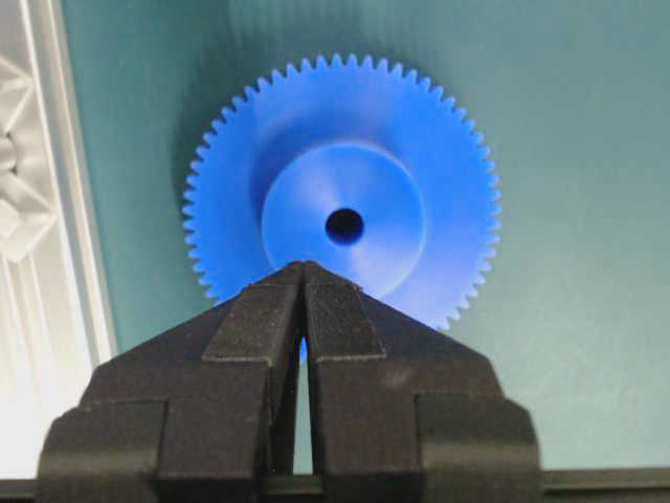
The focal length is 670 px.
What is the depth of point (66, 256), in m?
0.203
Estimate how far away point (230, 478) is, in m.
0.076
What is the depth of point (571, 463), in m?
0.257
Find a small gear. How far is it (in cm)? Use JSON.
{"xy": [342, 165], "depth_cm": 20.4}
